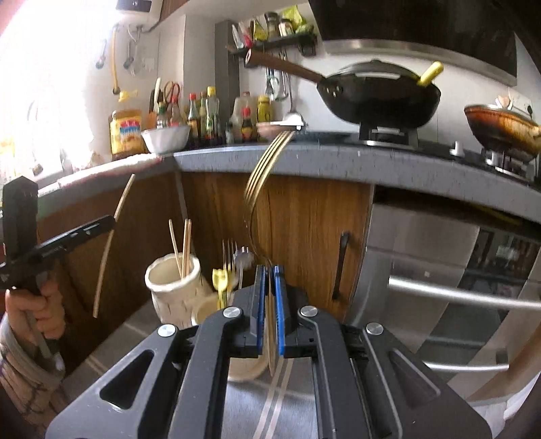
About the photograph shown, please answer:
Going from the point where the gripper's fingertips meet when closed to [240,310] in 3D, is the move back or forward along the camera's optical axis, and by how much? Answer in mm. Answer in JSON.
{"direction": "back", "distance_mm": 48}

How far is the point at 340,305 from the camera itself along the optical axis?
399 millimetres

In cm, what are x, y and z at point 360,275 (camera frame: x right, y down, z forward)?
(17.3, 10.1, 35.3)

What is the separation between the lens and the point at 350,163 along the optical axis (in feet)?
0.884

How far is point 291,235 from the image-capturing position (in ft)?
1.333

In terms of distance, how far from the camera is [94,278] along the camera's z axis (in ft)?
1.151

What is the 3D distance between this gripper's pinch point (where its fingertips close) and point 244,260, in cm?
14.2

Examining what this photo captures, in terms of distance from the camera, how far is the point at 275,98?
0.827 m

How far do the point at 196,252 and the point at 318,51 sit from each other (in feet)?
3.127

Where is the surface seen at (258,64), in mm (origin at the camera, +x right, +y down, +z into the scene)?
(-19, -313, 328)

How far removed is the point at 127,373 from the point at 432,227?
14.61 inches

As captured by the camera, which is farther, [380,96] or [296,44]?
[296,44]

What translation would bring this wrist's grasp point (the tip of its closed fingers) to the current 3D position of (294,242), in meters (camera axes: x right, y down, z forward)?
(0.051, 0.006, 0.278)

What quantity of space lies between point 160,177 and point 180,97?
0.534 metres

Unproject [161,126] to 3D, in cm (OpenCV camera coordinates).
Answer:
(-45.1, -40.4, 73.0)

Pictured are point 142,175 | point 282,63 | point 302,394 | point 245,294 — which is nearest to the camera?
point 245,294

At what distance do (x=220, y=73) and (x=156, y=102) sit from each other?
0.379 metres

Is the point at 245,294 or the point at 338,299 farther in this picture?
the point at 338,299

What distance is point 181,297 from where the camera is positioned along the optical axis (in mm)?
240

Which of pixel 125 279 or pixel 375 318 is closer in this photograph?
pixel 375 318

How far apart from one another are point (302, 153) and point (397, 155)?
0.142 metres

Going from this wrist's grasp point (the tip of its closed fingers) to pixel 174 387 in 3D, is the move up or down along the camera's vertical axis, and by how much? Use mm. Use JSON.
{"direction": "down", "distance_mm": 22}

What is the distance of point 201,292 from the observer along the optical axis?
0.865 feet

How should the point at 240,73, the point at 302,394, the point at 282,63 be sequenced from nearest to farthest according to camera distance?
the point at 302,394, the point at 282,63, the point at 240,73

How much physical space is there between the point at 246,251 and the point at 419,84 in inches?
19.28

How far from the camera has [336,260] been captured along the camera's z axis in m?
0.370

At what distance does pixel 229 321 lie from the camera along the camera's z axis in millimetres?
74
